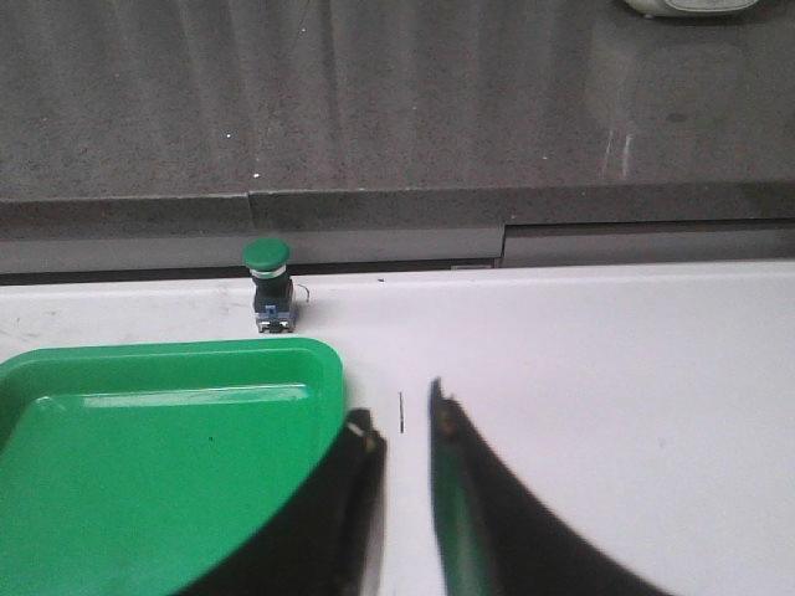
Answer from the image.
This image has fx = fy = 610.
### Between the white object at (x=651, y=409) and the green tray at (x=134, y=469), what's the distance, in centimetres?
36.7

